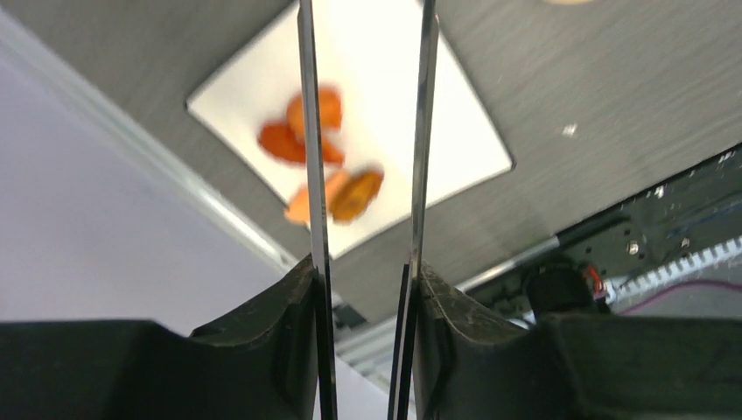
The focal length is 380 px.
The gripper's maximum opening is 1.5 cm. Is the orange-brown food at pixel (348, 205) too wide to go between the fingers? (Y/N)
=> Y.
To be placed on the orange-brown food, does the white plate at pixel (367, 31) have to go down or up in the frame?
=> Down.
